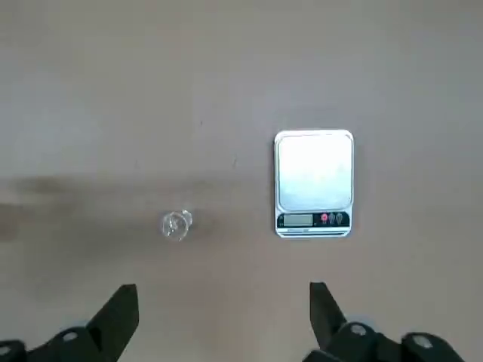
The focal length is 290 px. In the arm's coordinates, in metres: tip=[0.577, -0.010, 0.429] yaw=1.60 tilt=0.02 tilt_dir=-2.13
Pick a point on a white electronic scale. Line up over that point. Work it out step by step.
White electronic scale: pixel (314, 184)
Where the gripper would land: (242, 187)
Offset right in the image ~ 0.133 m
Offset up in the image ~ 0.008 m
Image right, in the arm's axes = (cos(yaw), sin(yaw)) = (cos(1.60), sin(1.60)) = (-0.029, 1.000)
Image up, in the arm's axes = (-sin(yaw), cos(yaw)) = (-1.000, -0.029)
Move = offset right * image right + offset up * image up = 0.133 * (-0.029, 1.000) + 0.008 * (-1.000, -0.029) = (-0.012, 0.133) m
Target = tip + move = (0.577, -0.010) + (-0.012, 0.133) = (0.565, 0.123) m
Distance to move = sqrt((-0.012)**2 + 0.133**2) = 0.134 m
Lined up already (within 0.02 m)? 0.134 >= 0.02, so no
